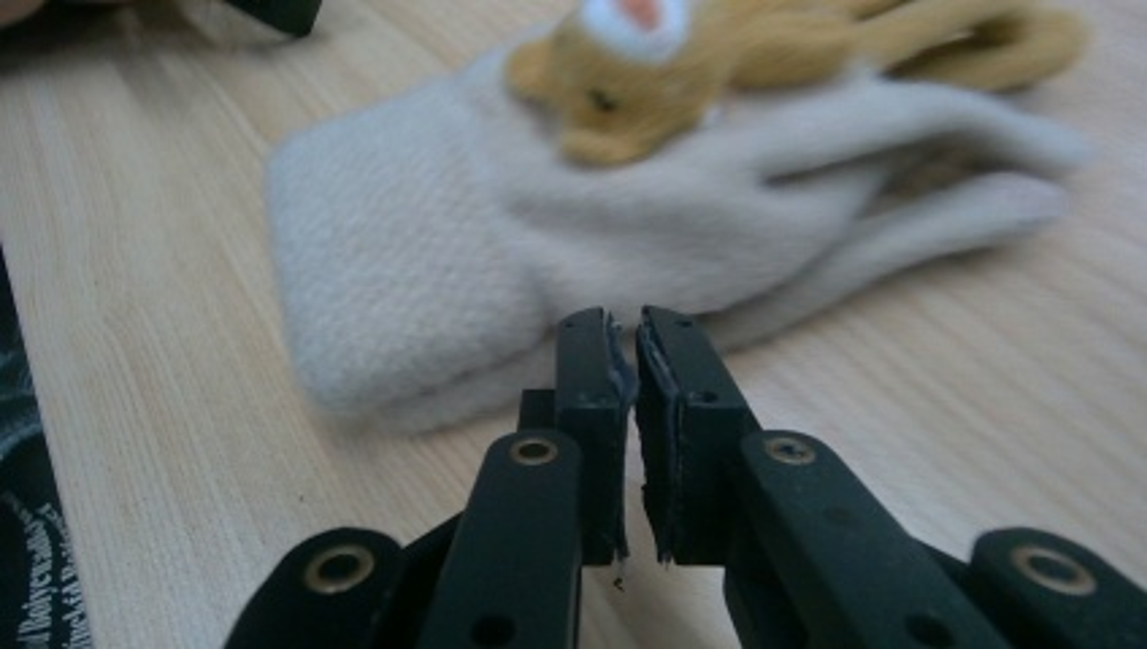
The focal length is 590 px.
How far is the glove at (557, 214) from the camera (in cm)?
14.4
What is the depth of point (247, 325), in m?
0.163
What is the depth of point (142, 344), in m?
0.164
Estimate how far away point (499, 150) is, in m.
0.150
